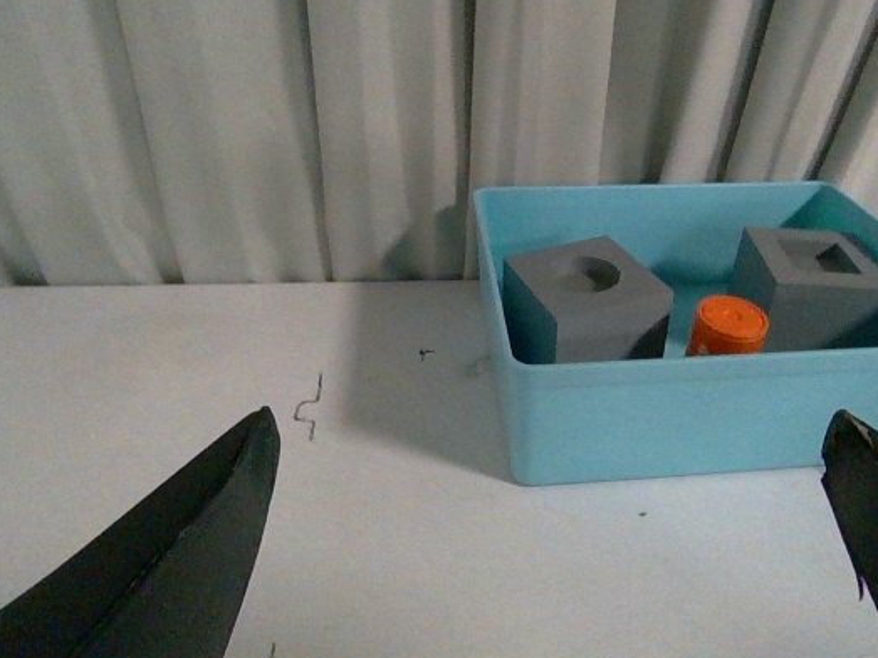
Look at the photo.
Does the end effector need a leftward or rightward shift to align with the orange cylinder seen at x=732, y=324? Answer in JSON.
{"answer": "right"}
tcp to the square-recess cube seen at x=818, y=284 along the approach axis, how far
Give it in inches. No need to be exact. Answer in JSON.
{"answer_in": 13}
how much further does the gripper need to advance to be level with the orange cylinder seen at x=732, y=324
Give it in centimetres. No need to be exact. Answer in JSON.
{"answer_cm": 28}
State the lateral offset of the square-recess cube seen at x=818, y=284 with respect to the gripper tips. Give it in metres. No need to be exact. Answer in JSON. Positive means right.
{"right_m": 0.23}
